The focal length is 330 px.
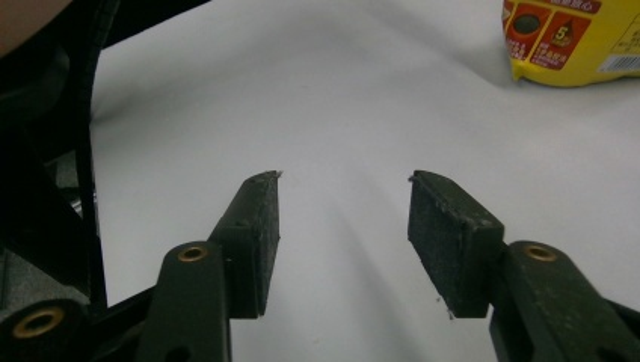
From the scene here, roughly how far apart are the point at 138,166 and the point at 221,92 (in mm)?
80

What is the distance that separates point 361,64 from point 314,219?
0.409 ft

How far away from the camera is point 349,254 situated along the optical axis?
16.2 cm

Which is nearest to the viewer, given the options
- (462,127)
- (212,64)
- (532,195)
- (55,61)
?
(532,195)

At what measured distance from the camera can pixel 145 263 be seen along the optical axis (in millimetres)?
183

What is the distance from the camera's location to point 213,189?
202mm

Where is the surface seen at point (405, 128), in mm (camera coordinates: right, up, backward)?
(51, 31, -196)

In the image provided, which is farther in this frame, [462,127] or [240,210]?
[462,127]

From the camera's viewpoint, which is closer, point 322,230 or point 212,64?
point 322,230

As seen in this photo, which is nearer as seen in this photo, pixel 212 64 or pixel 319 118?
pixel 319 118

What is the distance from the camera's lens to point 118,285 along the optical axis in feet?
0.58

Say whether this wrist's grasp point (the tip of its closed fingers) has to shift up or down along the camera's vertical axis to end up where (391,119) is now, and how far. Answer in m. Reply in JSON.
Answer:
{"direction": "up", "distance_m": 0.044}

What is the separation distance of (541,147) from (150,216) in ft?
0.74

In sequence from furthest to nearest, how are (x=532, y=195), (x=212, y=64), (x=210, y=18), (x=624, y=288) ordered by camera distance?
(x=210, y=18) > (x=212, y=64) > (x=532, y=195) > (x=624, y=288)

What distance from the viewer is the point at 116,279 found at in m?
0.18

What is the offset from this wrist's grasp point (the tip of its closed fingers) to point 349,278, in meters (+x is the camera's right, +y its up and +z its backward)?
(0.005, -0.040, -0.043)

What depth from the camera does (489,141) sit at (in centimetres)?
18.1

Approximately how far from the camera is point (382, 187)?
0.584ft

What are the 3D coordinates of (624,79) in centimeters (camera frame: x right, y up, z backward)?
(17.3, 5.7, -18.5)

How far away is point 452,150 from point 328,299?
105mm

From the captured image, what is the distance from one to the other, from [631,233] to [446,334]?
0.09 m

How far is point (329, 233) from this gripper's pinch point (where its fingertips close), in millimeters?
62

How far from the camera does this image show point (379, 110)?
0.682 feet

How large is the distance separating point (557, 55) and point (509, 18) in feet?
0.11

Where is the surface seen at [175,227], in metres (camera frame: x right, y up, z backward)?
(-0.084, -0.027, -0.192)

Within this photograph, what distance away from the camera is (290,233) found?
175 mm

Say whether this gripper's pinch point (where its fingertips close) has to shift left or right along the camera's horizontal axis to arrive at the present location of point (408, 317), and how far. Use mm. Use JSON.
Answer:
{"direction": "right", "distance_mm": 30}
